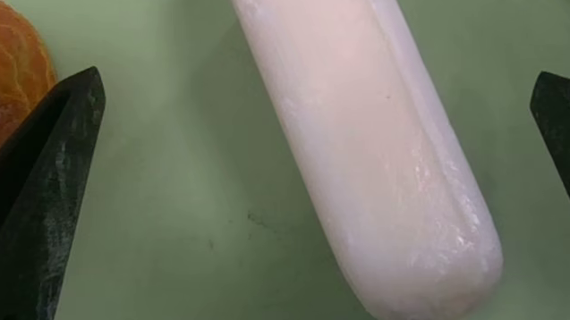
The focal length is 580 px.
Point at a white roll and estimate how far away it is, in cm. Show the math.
Position in the image: (386, 172)
Endpoints: (284, 133), (426, 72)
Apparent span = √((426 − 284)² + (133 − 72)²) = 155 px
Actual span ≈ 2.7 cm
Depth = focal length × actual span ÷ apparent span = 580 × 2.7 ÷ 155 = 10.1 cm
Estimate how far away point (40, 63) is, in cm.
15.3
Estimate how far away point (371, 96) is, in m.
0.097
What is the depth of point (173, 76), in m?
0.164
